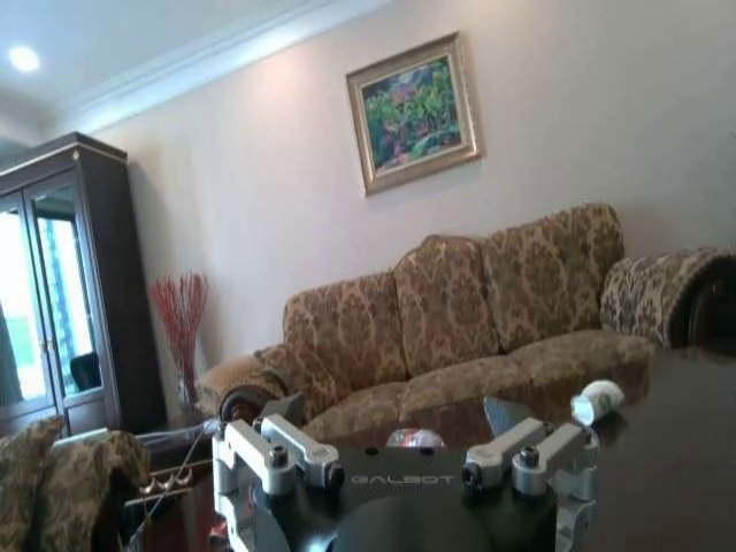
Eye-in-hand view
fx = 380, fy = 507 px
Seen from the camera, pixel x=135, y=331 lies at a depth of 2.75 meters.
The estimated distance from pixel x=240, y=117 to pixel x=702, y=130 is 3.08 meters.
From the viewpoint of this photo, pixel x=120, y=232 is 2.78 meters away.
Comparing pixel x=240, y=117 with pixel x=702, y=130, the nearer to the camera is pixel x=702, y=130.
The z-distance from the camera to pixel x=638, y=268 is 1.77 meters.
Pixel x=120, y=232 and pixel x=501, y=68 are 2.89 meters apart.
